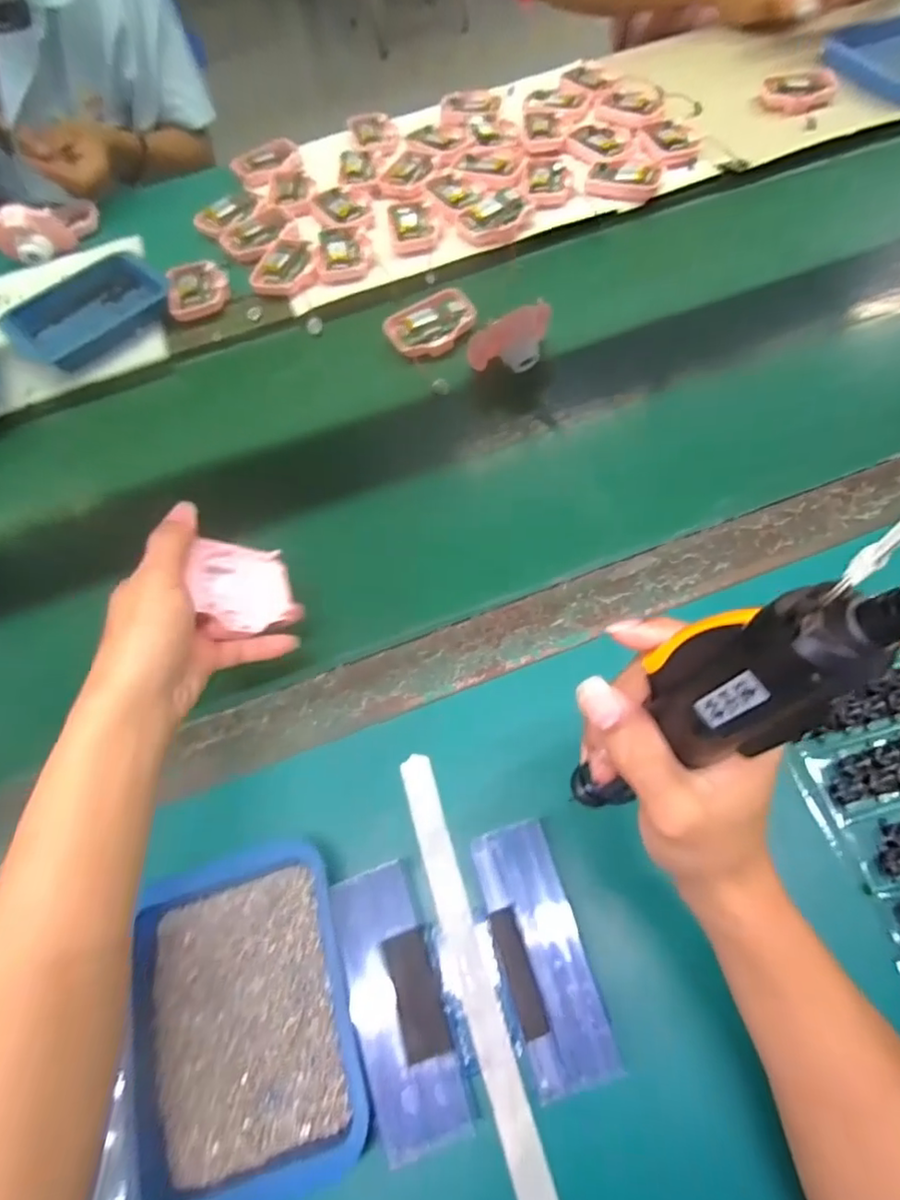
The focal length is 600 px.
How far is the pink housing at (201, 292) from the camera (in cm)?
63.3
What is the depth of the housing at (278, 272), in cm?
64.0
